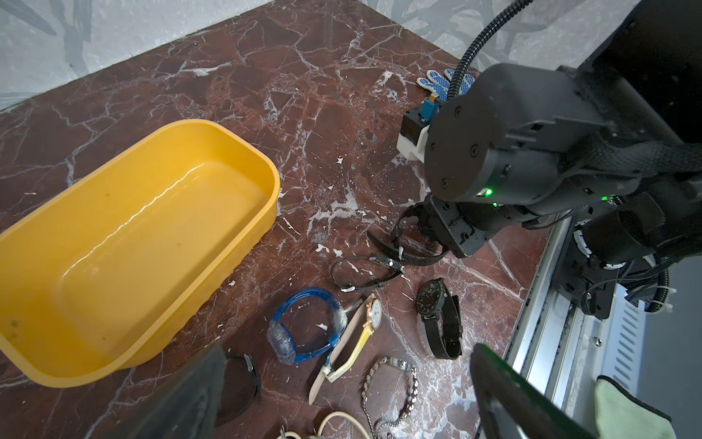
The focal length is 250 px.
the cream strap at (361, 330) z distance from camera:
0.277 m
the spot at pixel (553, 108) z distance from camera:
0.112 m
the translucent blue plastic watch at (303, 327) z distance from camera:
0.271 m
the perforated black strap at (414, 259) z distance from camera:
0.320 m
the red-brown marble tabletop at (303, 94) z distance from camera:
0.439 m
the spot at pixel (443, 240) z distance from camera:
0.247 m
